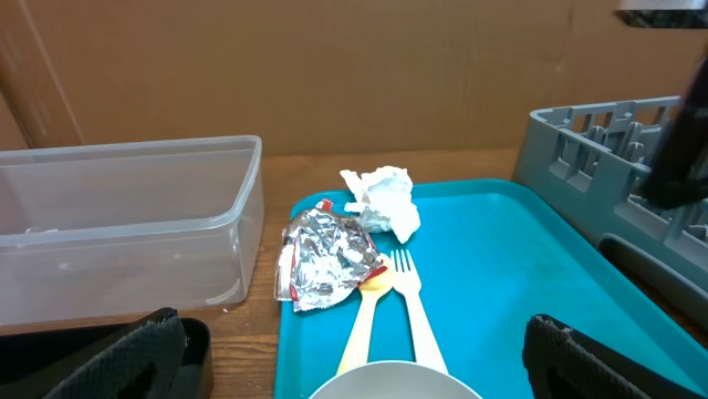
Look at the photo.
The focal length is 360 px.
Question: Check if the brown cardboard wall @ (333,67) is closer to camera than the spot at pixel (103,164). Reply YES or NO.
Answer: NO

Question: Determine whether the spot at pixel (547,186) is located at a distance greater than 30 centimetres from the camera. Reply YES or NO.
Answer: YES

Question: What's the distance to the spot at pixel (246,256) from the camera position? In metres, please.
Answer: approximately 0.322 metres

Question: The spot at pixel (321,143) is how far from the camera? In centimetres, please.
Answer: approximately 61.5 centimetres

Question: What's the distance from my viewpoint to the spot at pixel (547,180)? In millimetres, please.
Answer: approximately 432 millimetres

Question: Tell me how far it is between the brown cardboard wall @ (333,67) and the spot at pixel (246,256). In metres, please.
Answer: approximately 0.349 metres

